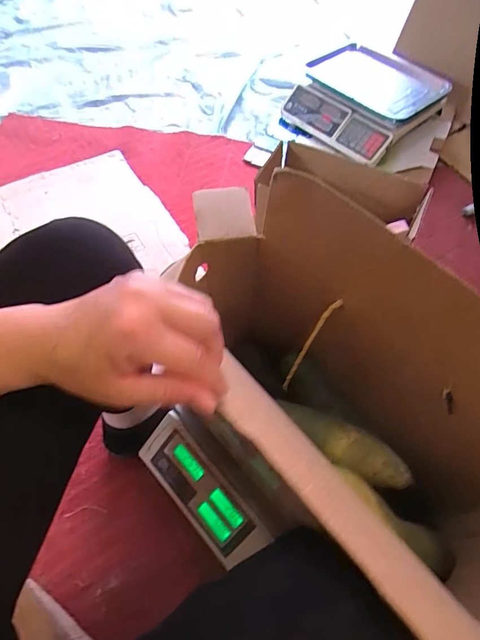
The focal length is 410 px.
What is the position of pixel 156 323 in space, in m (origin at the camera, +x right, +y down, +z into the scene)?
(-0.045, 0.002, 0.224)

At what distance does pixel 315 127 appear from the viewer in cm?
113.3

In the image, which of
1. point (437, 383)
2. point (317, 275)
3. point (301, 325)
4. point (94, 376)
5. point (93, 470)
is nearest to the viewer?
point (94, 376)

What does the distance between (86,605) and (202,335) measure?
541 mm

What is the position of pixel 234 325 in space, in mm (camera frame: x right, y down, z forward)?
(-8, 7, 554)

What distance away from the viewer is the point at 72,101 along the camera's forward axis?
1.217 m

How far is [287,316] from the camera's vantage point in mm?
514

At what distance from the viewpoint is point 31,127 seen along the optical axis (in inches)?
44.37

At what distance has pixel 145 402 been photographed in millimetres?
239

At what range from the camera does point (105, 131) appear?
1154 mm

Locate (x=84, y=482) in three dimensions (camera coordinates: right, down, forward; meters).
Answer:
(-0.244, 0.257, 0.651)

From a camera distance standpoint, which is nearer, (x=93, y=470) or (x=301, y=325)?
(x=301, y=325)

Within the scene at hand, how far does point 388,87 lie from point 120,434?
1125 millimetres

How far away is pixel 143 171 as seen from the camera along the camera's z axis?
3.460 feet

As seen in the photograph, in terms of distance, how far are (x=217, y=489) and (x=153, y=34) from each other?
1961 mm

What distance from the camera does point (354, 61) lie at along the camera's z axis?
118.5 cm

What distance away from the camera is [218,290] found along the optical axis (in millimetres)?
517

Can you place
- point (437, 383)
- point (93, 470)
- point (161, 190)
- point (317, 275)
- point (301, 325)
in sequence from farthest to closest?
point (161, 190) > point (93, 470) > point (301, 325) > point (317, 275) > point (437, 383)

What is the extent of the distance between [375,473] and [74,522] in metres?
0.458

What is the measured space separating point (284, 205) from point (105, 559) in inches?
21.80

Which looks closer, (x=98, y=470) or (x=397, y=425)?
(x=397, y=425)

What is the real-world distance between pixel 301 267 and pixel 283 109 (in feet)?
3.061
